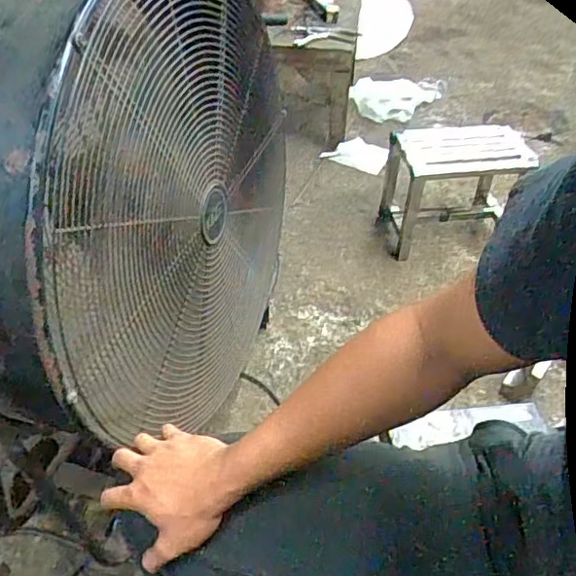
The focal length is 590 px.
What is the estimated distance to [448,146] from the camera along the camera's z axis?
130.8cm

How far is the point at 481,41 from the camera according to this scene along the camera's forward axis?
2.411 metres

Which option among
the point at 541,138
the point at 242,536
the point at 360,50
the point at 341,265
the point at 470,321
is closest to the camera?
the point at 470,321

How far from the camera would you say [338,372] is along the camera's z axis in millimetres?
479

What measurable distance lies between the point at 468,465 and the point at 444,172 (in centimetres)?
85.2

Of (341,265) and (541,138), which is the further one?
(541,138)

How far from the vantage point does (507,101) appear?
201.6 cm

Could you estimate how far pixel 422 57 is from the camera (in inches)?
88.97

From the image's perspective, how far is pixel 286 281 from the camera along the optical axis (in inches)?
53.99

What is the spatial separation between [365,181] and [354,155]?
12.2cm

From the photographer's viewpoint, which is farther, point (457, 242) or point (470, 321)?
point (457, 242)

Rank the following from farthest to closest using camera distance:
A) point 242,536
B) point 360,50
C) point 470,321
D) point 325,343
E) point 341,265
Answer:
point 360,50
point 341,265
point 325,343
point 242,536
point 470,321

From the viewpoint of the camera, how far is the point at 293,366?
119.9 centimetres

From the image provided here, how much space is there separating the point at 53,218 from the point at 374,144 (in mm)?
1430

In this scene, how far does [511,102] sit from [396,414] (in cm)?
181.7

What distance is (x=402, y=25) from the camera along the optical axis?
235.7 centimetres

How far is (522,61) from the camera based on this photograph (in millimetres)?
2235

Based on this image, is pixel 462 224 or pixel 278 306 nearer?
pixel 278 306

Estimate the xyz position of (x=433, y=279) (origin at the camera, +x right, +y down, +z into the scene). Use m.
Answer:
(0.342, -0.019, 1.384)

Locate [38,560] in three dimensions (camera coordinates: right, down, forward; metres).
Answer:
(-0.385, 0.421, 0.909)

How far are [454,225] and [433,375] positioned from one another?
1.071 metres

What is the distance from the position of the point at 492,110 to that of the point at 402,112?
32.0cm

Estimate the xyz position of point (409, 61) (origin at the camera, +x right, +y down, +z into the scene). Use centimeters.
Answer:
(45.8, -85.6, 222.8)
